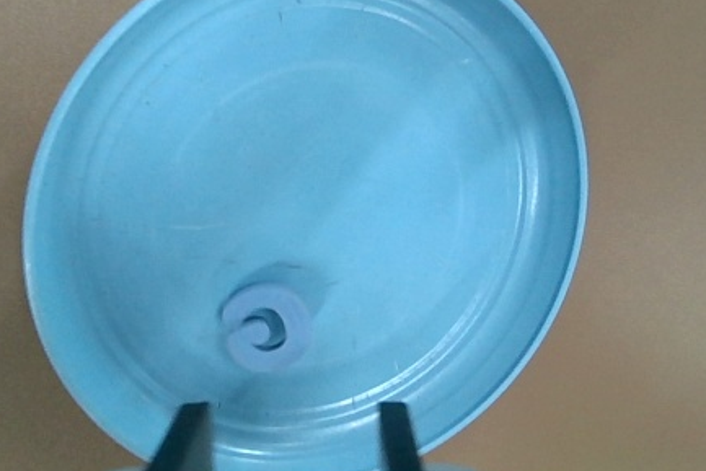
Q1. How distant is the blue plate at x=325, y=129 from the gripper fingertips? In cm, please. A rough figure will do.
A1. Roughly 11 cm.

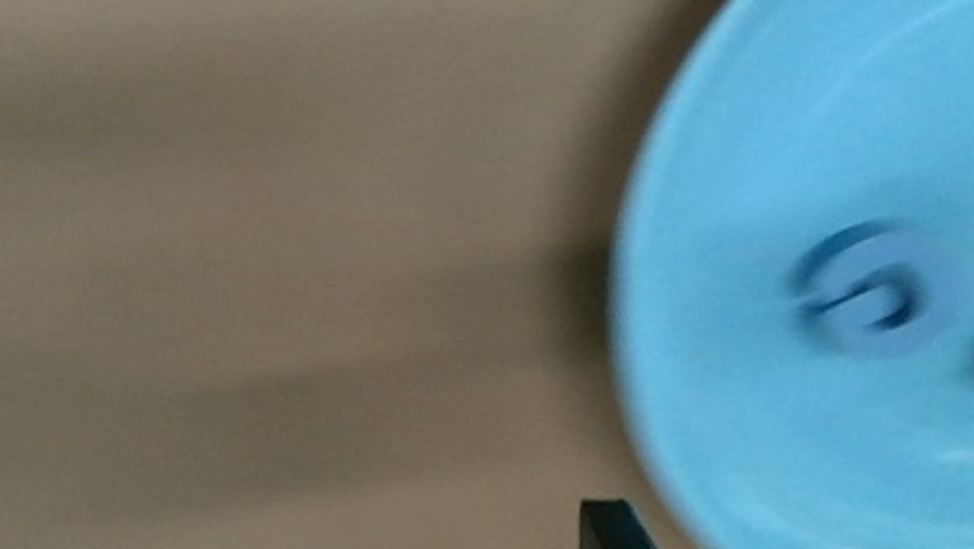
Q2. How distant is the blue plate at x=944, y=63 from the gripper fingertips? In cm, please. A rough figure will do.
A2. Roughly 17 cm.

